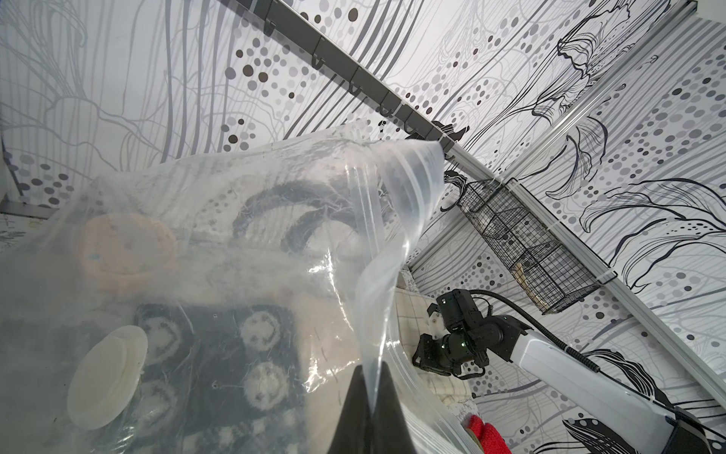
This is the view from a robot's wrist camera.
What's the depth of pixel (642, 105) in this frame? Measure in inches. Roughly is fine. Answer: Its depth is about 25 inches.
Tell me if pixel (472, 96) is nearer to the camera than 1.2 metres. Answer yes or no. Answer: Yes.
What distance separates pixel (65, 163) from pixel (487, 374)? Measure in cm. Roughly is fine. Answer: Straight line: 104 centimetres.
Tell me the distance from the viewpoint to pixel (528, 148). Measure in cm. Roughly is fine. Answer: Depth: 79 centimetres.
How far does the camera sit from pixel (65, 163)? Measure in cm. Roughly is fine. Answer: It's roughly 39 centimetres from the lens.
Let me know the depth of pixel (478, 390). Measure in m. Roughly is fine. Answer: Close to 0.78 metres.
